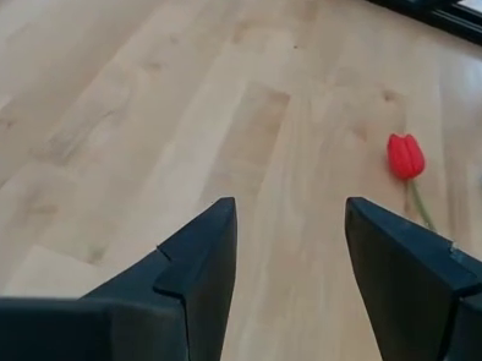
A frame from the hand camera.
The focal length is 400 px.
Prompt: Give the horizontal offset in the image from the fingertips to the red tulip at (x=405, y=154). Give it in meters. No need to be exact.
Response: Probably 0.14 m to the right.

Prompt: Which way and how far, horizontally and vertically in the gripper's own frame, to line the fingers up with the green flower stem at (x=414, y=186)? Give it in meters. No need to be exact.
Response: It's 0.15 m to the right and 0.12 m down.

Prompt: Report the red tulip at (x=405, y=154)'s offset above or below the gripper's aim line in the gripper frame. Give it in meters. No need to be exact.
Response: The up/down move of the end effector in its own frame that lines it up with the red tulip at (x=405, y=154) is 0.08 m down.

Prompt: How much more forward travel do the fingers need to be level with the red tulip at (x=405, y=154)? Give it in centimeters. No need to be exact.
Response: That'd be 27 cm.

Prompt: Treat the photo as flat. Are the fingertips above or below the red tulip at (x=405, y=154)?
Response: The fingertips appear below the red tulip at (x=405, y=154) in the photo.

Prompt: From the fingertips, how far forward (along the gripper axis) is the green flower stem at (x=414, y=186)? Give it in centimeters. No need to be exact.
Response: 28 cm or so.

